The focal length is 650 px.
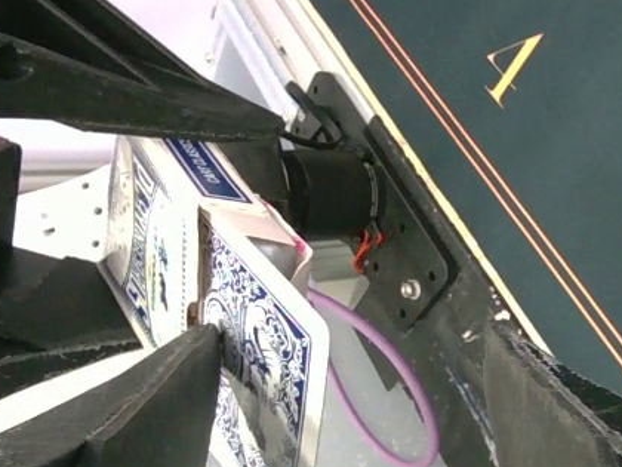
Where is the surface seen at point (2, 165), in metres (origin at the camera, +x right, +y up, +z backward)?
(-0.093, 0.021, -0.202)

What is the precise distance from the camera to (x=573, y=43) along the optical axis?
311 millimetres

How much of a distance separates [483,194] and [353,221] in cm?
9.6

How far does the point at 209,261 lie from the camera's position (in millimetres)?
144

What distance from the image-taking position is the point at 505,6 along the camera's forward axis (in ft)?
1.14

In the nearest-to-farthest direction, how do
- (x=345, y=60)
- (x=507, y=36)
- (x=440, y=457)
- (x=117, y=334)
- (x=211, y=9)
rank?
(x=117, y=334)
(x=507, y=36)
(x=440, y=457)
(x=345, y=60)
(x=211, y=9)

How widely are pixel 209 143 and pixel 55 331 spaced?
73 mm

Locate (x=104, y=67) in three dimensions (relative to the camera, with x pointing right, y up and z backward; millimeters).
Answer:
(-56, 45, -181)

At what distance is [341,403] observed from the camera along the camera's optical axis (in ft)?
1.66

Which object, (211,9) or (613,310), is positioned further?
(211,9)

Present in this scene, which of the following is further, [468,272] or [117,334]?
[468,272]

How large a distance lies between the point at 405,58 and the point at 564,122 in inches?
5.35

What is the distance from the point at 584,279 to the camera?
31.6 cm

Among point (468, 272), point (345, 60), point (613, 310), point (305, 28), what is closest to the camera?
point (613, 310)

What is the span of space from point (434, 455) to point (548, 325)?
0.13 metres

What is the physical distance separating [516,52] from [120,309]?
0.25 m

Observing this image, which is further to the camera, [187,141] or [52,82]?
[187,141]

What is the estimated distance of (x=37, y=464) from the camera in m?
0.07

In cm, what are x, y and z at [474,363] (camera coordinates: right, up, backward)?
(10.0, -8.0, -38.4)

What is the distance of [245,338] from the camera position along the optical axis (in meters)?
0.14

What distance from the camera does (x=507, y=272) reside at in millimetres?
361

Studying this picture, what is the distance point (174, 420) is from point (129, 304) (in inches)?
3.63

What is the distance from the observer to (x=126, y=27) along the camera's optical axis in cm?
19.3
